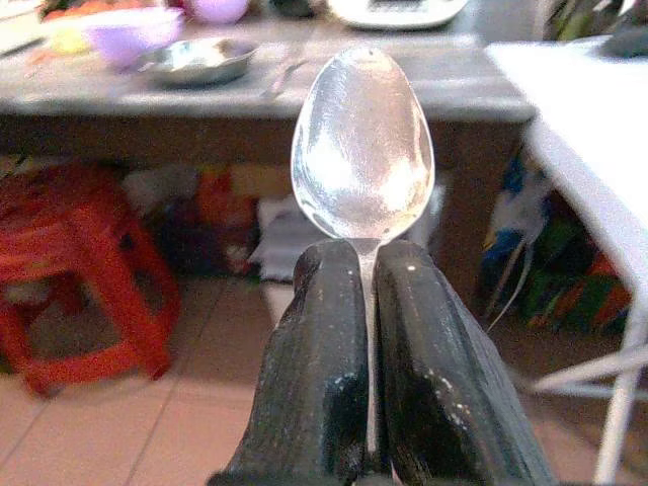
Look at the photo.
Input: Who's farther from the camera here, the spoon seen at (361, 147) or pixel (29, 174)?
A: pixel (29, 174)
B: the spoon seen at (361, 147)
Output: A: pixel (29, 174)
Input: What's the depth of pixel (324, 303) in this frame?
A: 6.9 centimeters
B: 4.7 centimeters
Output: A: 6.9 centimeters
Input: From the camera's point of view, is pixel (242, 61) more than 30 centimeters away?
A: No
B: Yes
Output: B: Yes
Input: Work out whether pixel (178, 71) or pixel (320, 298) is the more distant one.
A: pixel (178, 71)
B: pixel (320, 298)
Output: A: pixel (178, 71)
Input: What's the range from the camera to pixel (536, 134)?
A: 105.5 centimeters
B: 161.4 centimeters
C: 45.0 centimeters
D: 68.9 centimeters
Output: C: 45.0 centimeters
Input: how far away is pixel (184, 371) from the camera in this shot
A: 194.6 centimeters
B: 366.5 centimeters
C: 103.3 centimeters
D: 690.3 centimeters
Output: C: 103.3 centimeters
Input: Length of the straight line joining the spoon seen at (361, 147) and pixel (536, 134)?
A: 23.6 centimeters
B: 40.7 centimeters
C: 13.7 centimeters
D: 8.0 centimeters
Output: B: 40.7 centimeters
